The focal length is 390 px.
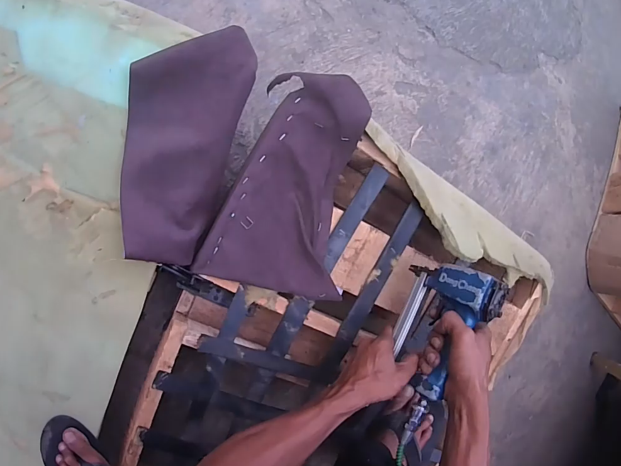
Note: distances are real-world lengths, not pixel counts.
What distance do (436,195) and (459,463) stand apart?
0.34 metres

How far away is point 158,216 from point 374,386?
32.8 cm

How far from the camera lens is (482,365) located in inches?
15.76

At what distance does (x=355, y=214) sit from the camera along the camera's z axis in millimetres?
516

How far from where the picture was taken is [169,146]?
425mm

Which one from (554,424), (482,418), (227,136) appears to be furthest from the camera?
(554,424)

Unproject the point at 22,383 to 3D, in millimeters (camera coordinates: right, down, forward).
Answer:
(-405, 200, 395)

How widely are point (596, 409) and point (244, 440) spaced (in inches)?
49.08

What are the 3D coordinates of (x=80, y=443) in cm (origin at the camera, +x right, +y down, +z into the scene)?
(-32.0, 28.1, 40.3)

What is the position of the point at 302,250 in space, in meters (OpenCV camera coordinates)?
(-0.010, 0.023, 0.503)

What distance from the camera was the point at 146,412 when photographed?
0.46 metres

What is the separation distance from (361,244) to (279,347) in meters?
0.18

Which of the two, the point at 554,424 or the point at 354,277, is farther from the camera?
the point at 554,424

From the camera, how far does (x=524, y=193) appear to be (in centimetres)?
81.5

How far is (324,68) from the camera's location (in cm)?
68.1

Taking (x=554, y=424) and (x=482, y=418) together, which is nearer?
(x=482, y=418)

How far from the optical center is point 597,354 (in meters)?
0.93

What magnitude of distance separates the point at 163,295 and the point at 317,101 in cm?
38.8

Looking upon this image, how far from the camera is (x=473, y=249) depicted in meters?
0.53

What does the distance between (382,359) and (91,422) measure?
1.364 ft

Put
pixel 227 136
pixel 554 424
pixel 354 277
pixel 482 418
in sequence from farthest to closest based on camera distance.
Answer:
pixel 554 424, pixel 354 277, pixel 227 136, pixel 482 418

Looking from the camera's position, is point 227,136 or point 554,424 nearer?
point 227,136

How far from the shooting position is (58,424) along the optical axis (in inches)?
16.24
